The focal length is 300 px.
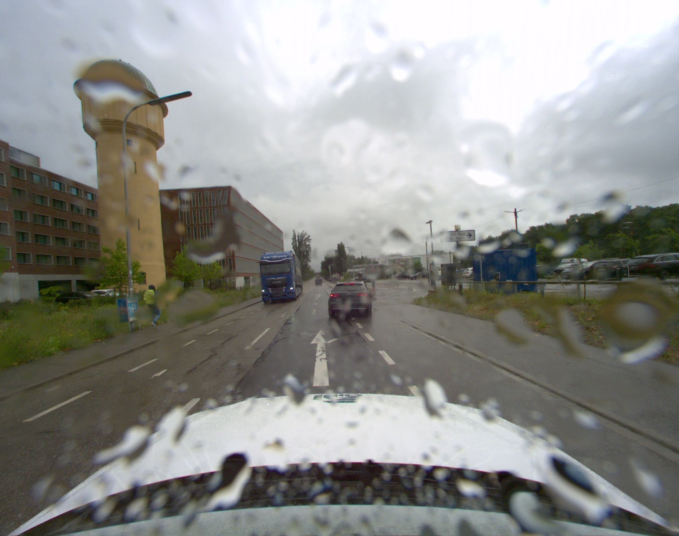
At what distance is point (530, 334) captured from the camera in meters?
6.61

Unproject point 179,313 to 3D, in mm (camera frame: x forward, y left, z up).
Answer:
(15682, 8485, -2366)

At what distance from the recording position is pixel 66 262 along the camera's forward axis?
48982 millimetres

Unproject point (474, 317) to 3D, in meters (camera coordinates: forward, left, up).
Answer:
(9.56, -4.27, -1.57)

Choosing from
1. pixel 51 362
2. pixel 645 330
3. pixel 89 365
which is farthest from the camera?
pixel 51 362

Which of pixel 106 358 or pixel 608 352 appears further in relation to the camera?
pixel 106 358

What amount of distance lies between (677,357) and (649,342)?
68 cm

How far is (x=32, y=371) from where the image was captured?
6.11 m

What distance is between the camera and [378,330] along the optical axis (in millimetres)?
8452

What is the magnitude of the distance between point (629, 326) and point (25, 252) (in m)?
62.6

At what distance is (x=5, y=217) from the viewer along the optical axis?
36542 millimetres

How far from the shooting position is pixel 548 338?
6226 millimetres

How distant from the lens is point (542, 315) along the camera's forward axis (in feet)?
25.8

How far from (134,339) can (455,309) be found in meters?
11.1

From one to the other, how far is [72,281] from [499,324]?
64.6 metres

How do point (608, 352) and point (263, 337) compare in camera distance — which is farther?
point (263, 337)

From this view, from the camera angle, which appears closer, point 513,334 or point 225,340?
point 513,334

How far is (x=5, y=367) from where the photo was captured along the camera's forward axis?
6.40 m

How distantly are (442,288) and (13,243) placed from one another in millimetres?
51135

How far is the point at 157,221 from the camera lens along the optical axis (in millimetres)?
50552

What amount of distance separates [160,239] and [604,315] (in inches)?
2269

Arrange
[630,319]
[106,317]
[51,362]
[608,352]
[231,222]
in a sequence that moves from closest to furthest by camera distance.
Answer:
[608,352] < [630,319] < [51,362] < [106,317] < [231,222]

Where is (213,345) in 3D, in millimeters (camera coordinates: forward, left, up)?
(7616, 3248, -1991)
